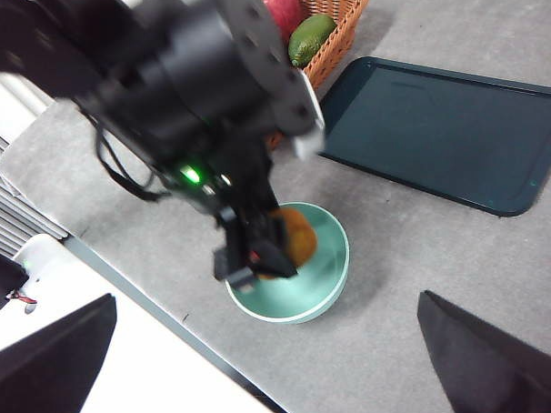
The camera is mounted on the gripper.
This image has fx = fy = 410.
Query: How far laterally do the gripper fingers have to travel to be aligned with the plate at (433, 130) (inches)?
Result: 7 in to the right
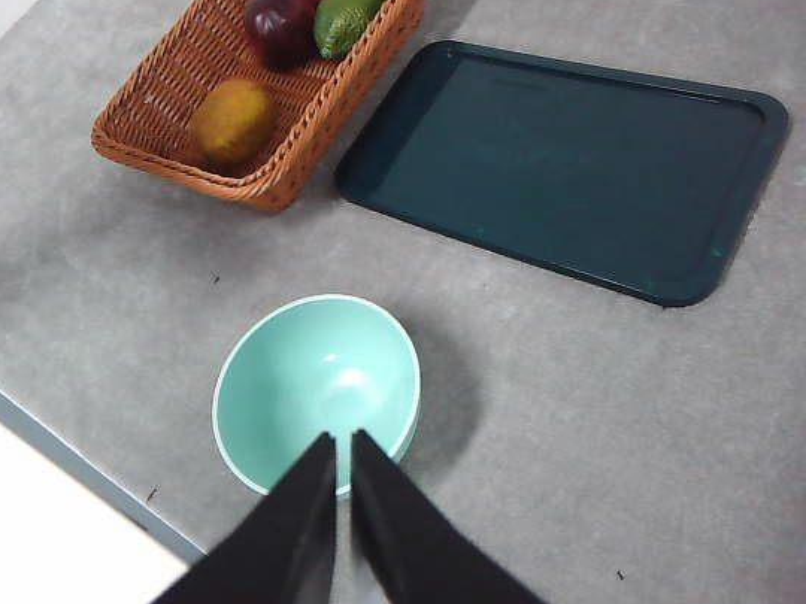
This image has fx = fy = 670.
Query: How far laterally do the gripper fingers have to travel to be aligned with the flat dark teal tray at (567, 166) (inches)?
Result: 6 in to the right
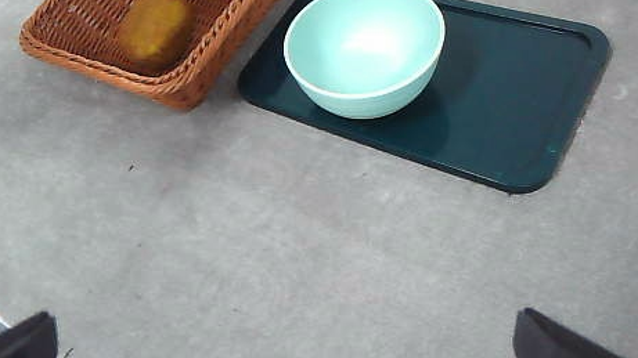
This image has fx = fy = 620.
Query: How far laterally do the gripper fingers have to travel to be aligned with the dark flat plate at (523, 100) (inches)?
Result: 7 in to the right
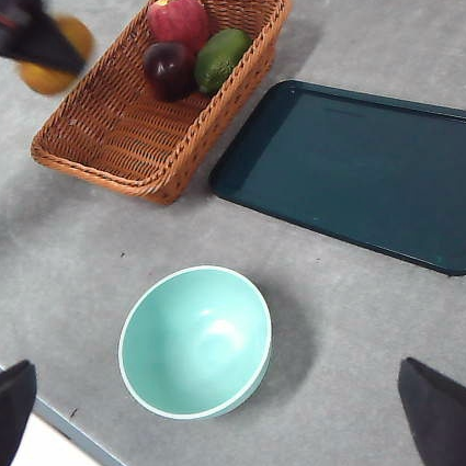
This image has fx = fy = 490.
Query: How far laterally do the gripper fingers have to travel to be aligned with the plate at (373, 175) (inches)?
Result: 6 in to the right
